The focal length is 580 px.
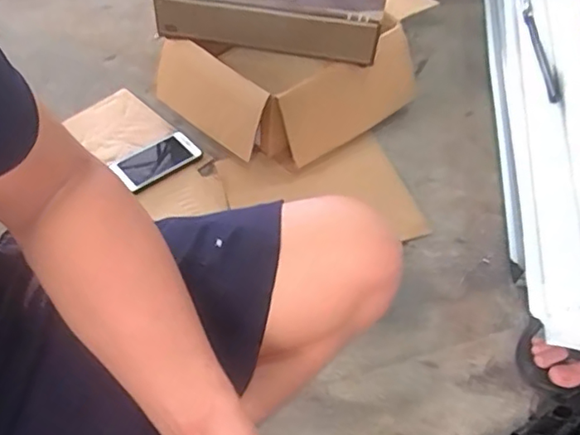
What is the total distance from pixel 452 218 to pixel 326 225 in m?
0.568

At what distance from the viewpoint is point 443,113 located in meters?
1.163

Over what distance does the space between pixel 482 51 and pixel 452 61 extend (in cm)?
6.0

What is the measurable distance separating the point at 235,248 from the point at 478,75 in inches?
36.08

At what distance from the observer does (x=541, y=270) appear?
2.332 ft

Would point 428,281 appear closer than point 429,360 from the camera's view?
No

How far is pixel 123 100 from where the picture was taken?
115.4 cm

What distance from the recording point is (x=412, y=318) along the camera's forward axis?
86.6 centimetres

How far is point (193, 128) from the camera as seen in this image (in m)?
1.092

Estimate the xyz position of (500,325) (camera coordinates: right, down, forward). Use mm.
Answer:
(310, 160, 871)

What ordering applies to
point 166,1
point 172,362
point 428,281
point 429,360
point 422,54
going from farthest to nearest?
1. point 422,54
2. point 166,1
3. point 428,281
4. point 429,360
5. point 172,362

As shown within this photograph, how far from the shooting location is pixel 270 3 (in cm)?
101.3

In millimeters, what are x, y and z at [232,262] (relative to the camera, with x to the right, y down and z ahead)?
(-47, 37, 466)

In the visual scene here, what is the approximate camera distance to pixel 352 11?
987mm

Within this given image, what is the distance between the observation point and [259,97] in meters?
0.999

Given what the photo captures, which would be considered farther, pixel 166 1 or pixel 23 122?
pixel 166 1

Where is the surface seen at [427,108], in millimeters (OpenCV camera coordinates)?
(272, -214, 1184)

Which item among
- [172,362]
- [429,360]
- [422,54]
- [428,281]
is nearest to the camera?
[172,362]

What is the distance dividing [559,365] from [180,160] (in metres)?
0.690

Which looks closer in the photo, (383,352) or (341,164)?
(383,352)

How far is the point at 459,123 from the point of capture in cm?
112.5

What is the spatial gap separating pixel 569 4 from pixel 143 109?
0.818 metres

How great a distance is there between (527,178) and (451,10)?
0.606 meters
